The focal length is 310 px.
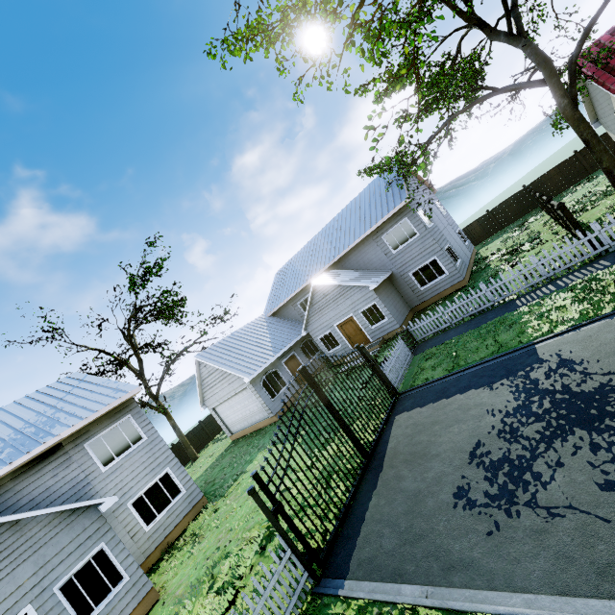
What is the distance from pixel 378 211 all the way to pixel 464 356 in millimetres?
12164

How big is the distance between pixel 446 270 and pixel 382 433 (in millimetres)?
12459

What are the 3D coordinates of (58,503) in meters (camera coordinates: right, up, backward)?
(-9.17, -7.19, -11.30)

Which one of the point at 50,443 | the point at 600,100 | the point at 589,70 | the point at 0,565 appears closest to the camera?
the point at 0,565

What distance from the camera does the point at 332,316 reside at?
67.9 feet

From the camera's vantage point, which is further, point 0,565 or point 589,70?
point 589,70

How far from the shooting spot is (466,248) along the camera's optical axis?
24.0 meters

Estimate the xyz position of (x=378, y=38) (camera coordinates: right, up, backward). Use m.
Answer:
(1.96, 7.45, -8.53)

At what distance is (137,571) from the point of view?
9602 millimetres

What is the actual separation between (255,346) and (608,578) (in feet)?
66.1

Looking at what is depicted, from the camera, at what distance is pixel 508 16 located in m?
11.7

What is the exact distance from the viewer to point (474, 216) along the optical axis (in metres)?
64.0

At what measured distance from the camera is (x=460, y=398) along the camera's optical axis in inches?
356

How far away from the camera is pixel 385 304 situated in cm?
1873

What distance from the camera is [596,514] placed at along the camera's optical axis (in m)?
4.35

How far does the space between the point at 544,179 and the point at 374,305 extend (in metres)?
19.3

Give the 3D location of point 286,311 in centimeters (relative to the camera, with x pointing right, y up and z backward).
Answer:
(-178, -37, -2647)

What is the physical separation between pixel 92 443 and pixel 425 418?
13213mm

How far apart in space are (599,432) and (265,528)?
892cm

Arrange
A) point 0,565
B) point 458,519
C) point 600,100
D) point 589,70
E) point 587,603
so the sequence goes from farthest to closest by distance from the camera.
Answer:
point 600,100
point 589,70
point 0,565
point 458,519
point 587,603

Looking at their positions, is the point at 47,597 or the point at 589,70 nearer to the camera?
the point at 47,597

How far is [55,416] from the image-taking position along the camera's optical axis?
1309cm

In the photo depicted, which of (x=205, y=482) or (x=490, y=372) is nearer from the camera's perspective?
(x=490, y=372)
